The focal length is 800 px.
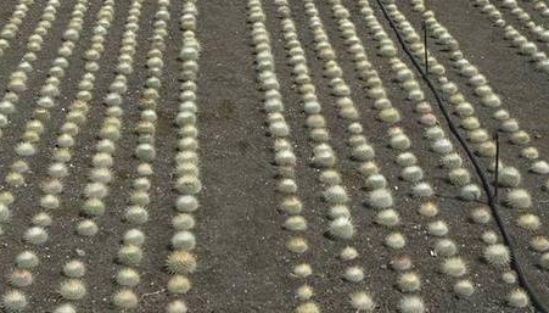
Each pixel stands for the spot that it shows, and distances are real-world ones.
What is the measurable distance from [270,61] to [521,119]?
7.37 m

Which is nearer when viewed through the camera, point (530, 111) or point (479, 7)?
point (530, 111)

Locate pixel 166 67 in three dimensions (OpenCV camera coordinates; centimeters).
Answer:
(-313, -257, 2321)

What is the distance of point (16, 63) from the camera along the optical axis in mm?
23231

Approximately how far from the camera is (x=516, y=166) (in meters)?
18.3

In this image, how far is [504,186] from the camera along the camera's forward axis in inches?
688

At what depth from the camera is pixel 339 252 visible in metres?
15.4

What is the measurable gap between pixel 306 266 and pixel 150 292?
9.46ft

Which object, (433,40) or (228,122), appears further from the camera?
(433,40)

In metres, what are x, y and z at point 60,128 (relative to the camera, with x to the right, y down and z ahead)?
(-5.25, -0.69, 19.85)

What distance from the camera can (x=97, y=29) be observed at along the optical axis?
25.3m

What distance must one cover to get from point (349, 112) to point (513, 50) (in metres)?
7.24

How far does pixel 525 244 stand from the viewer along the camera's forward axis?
15591 mm

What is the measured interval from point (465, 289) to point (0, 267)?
28.2ft

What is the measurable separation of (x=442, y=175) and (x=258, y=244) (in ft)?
16.0

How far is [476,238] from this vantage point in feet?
51.8

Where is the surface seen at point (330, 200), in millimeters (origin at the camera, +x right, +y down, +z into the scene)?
(1193, 932, 16920)

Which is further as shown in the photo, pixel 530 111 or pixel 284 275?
pixel 530 111

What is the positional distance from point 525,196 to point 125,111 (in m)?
10.2

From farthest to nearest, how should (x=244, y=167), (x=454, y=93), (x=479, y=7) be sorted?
1. (x=479, y=7)
2. (x=454, y=93)
3. (x=244, y=167)

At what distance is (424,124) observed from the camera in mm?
20071

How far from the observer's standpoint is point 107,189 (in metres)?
17.4

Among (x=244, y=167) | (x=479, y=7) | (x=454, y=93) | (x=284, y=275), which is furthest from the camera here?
(x=479, y=7)
